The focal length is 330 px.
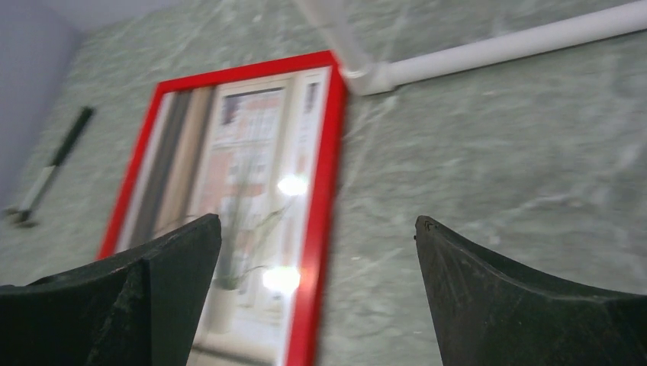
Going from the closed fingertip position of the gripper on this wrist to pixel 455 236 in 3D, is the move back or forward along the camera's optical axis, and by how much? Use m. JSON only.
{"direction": "back", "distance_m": 0.034}

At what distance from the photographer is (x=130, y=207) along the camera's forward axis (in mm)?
483

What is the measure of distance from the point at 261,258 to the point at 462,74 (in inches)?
11.84

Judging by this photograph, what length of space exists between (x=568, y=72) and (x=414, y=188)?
18.5 cm

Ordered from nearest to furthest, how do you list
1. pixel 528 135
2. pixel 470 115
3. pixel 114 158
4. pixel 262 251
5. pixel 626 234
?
pixel 626 234 < pixel 528 135 < pixel 470 115 < pixel 262 251 < pixel 114 158

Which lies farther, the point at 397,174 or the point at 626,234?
the point at 397,174

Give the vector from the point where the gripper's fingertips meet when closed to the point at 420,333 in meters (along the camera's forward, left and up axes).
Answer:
(0.140, -0.085, -0.115)

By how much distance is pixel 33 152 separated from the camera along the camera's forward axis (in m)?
0.662

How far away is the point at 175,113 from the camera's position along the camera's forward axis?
0.517 metres

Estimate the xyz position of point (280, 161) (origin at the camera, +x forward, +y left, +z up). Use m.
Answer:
(0.406, 0.060, 0.025)

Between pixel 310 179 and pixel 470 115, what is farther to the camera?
pixel 310 179

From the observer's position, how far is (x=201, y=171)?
0.453m

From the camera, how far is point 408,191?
0.338 metres

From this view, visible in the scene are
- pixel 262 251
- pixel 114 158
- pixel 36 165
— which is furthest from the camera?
pixel 36 165

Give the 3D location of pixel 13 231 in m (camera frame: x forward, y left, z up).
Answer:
(0.591, 0.571, -0.090)

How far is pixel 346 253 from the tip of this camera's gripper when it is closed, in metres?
0.201

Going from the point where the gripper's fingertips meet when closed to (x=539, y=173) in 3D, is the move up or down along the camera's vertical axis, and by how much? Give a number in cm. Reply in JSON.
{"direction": "up", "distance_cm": 2.6}

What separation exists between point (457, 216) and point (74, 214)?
0.587 meters

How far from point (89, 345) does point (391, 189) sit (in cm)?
30.1

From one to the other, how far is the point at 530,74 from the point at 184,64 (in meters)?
0.520

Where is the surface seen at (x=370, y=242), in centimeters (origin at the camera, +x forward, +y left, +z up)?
(33.5, -4.1, -6.2)

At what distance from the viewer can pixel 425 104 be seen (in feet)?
1.197

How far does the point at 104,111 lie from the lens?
61.3 cm

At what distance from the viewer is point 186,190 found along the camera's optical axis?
45.2 cm

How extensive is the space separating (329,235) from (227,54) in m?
0.357

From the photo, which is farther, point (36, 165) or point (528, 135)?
point (36, 165)

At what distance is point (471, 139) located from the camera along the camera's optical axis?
1.089ft
